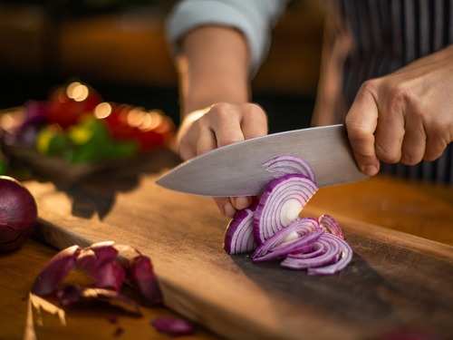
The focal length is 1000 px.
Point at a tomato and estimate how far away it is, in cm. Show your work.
Location: (72, 103)
Endpoints: (47, 117), (94, 91)
Size in the image = sqrt((94 - 47)^2 + (117 - 91)^2) = 54 px
Physical size: about 7.3 cm
Depth = focal length * physical size / size in the image = 1000 * 7.3 / 54 = 135.2 cm
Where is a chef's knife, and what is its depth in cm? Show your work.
Location: (256, 151)
Endpoints: (157, 182), (349, 148)
Size in the image = sqrt((349 - 157)^2 + (182 - 148)^2) = 195 px
Physical size: about 17.8 cm
Depth = focal length * physical size / size in the image = 1000 * 17.8 / 195 = 91.3 cm
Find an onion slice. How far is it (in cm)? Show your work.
Location: (289, 240)
Endpoints: (252, 258), (317, 225)
Size in the image = sqrt((317 - 252)^2 + (258 - 225)^2) = 73 px
Physical size: about 6.4 cm
Depth = focal length * physical size / size in the image = 1000 * 6.4 / 73 = 87.7 cm
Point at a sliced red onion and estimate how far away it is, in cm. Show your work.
Location: (281, 204)
Endpoints: (254, 236), (305, 177)
Size in the image = sqrt((305 - 254)^2 + (236 - 177)^2) = 78 px
Physical size: about 7.0 cm
Depth = focal length * physical size / size in the image = 1000 * 7.0 / 78 = 89.7 cm
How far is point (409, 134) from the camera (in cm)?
90.6
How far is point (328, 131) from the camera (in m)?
0.914
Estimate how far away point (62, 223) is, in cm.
95.5
